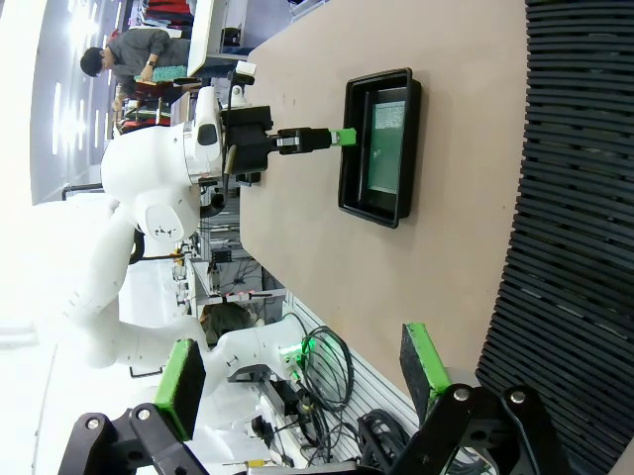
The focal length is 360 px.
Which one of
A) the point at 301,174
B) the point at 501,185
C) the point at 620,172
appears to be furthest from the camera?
the point at 301,174

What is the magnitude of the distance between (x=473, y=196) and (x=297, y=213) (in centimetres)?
42.6

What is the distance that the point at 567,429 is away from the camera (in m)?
0.223

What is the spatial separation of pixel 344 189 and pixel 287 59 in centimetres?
39.6

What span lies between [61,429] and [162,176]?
3.458 meters

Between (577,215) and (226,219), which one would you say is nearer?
(577,215)

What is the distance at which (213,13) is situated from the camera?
159.7cm

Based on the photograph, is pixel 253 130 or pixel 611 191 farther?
pixel 253 130

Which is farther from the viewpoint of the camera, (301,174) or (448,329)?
(301,174)

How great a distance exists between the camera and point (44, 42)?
9.537 ft

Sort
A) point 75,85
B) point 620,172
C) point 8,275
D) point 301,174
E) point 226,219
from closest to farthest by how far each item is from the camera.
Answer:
point 620,172 → point 301,174 → point 226,219 → point 8,275 → point 75,85

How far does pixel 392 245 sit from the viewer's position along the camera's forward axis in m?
0.466

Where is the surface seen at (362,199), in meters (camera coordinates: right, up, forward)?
(0.064, 0.067, 0.518)

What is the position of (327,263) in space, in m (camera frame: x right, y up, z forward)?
(0.016, -0.032, 0.629)

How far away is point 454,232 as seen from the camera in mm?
370

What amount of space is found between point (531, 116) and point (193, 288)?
264.0 centimetres

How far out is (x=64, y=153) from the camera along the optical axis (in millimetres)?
4462

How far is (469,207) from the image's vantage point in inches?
13.74

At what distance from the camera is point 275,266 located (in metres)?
0.843

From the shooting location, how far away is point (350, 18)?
49.6 centimetres

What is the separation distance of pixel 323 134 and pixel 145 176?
237 mm

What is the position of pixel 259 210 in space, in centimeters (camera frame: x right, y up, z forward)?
(-15.5, 9.2, 92.9)

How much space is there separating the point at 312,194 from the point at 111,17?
8.589m
